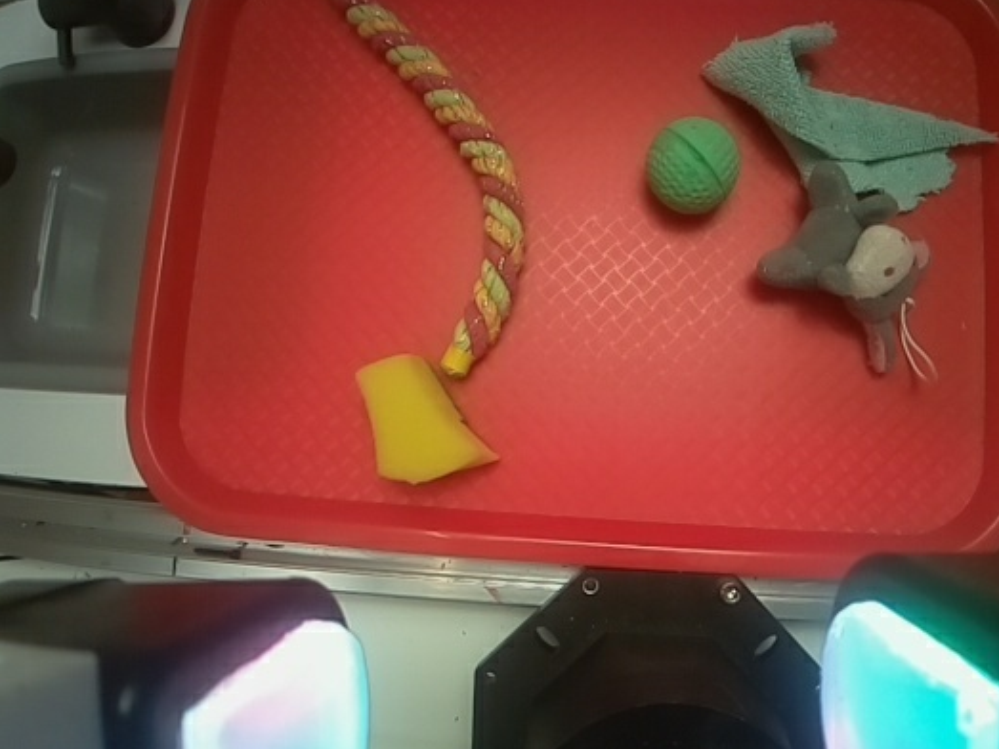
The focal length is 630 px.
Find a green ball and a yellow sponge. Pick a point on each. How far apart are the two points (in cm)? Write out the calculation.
Green ball: at (692, 167), depth ≈ 26.2 cm
Yellow sponge: at (421, 421), depth ≈ 25.8 cm
Difference in the image plane ≈ 15.4 cm
Depth difference = 26.2 − 25.8 = 0.4 cm
Straight-line distance = √(difference in the image plane² + depth difference²) = √(15.4² + 0.4²) = 15.4 cm
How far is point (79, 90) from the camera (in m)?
0.31
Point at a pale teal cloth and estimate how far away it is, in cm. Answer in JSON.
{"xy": [835, 107], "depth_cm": 28.0}
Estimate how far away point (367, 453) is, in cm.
28.6
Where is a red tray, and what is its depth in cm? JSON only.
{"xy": [606, 470], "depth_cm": 28.3}
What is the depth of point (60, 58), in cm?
31.1
